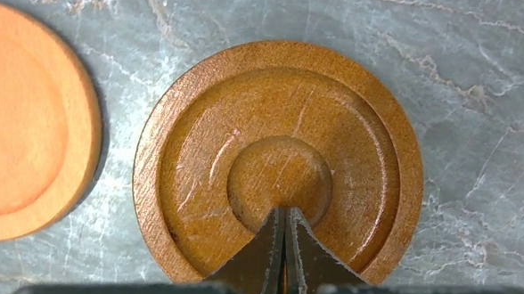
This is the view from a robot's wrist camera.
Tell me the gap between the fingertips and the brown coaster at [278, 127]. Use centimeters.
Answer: Approx. 3.4cm.
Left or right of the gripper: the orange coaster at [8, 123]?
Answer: Left.
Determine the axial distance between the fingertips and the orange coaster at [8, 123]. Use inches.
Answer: Approx. 0.9in.
